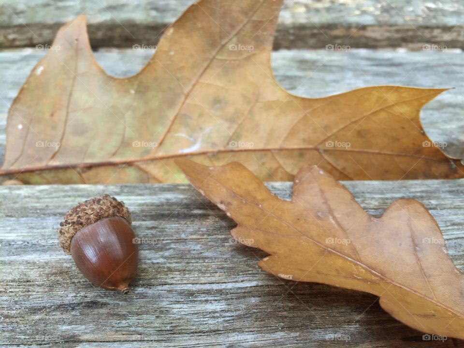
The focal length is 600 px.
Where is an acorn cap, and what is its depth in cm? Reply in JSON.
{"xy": [89, 216], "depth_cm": 12.9}
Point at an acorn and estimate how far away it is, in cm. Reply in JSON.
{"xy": [101, 242], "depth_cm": 12.5}
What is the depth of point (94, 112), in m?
0.155
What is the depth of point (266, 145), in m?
0.153
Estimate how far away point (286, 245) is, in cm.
12.4
